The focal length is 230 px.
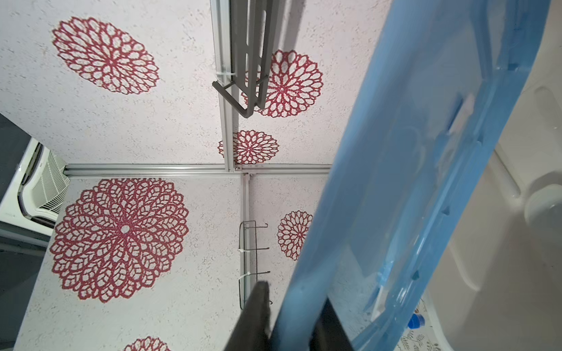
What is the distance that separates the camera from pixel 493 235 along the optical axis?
29.3cm

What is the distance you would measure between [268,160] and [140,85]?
0.468 m

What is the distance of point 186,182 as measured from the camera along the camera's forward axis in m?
0.845

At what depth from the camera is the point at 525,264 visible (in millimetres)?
281

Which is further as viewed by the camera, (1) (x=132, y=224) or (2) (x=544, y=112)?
(1) (x=132, y=224)

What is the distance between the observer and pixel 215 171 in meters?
0.857

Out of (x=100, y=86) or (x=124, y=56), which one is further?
(x=100, y=86)

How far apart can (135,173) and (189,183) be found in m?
0.180

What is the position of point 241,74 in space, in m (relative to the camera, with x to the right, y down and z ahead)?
(-0.080, -0.194, 0.462)

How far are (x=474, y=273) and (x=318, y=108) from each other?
0.490 meters

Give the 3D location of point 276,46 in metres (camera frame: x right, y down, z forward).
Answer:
(-0.008, -0.255, 0.469)

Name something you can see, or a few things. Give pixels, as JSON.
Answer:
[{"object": "blue lid", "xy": [406, 178]}]

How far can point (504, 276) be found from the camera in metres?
0.270

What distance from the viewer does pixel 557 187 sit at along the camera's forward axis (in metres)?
0.268

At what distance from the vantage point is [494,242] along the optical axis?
0.945 ft

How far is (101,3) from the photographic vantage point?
14.66 inches

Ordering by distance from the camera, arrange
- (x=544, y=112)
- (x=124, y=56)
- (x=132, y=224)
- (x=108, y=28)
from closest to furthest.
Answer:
(x=544, y=112), (x=108, y=28), (x=124, y=56), (x=132, y=224)
